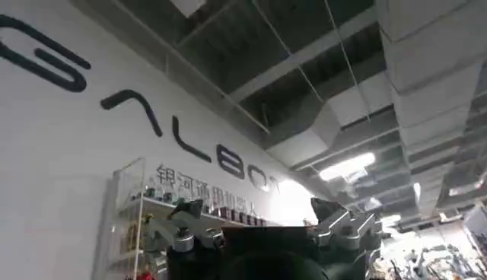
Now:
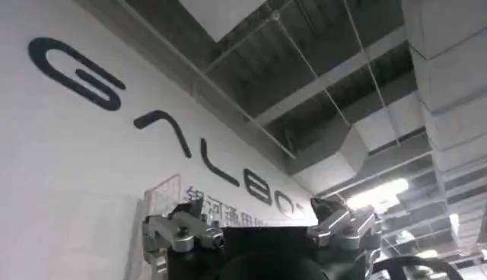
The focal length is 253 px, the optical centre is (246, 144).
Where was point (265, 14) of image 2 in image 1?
out of view
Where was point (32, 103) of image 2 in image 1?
out of view
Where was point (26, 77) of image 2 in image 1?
out of view
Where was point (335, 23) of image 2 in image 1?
out of view
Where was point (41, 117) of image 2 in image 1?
out of view
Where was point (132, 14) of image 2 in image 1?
out of view
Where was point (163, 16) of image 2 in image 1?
out of view
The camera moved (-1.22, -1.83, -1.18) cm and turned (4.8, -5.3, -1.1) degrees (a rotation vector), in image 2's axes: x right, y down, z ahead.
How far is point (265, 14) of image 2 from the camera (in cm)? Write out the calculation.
Same point in image 1: out of view, so can't triangulate
Estimated depth ≈ 267.1 cm
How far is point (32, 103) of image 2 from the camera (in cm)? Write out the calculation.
Same point in image 1: out of view, so can't triangulate
Estimated depth ≈ 130.0 cm
